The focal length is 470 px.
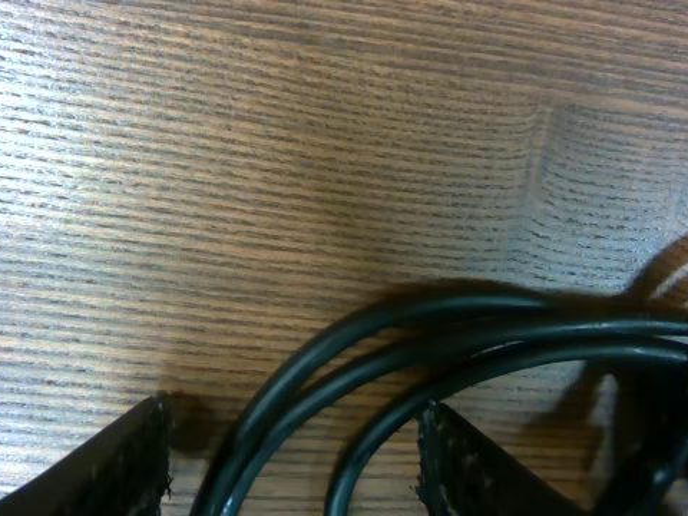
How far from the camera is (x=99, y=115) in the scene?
0.082m

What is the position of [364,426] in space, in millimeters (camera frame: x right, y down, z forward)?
(4, 38, 106)

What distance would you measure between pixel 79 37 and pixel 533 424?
0.127 metres

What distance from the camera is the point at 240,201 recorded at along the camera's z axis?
91 millimetres

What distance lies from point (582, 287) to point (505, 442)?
0.041 meters

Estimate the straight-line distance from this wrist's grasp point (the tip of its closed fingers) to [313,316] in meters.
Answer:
0.022

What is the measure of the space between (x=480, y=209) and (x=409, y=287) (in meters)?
0.023

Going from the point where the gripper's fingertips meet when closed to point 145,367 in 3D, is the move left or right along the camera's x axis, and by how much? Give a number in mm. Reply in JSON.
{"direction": "left", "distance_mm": 31}

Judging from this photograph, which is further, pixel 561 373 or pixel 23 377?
pixel 561 373

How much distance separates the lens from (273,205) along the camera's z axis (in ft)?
0.304

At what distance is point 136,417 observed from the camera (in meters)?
0.078

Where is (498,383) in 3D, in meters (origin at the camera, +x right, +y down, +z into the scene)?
(0.035, 0.029, 0.111)

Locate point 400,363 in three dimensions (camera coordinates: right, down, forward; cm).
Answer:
(1.2, 2.3, 10.1)

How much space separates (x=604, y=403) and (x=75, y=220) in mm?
126

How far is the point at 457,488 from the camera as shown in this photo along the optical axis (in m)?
0.080

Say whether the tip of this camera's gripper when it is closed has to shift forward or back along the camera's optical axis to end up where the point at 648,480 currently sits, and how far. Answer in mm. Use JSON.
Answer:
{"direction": "forward", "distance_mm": 21}

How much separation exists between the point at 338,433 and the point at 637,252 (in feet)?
0.263

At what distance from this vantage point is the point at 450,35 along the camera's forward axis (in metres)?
0.095

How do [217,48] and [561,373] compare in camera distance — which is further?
[561,373]

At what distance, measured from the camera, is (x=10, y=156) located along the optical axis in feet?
0.263

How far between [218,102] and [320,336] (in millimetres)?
51

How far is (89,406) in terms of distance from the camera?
91 mm

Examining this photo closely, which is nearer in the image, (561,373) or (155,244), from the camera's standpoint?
(155,244)

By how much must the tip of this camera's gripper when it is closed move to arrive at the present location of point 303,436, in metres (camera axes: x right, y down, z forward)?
(0.000, 0.006, 0.008)

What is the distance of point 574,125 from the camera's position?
104 millimetres
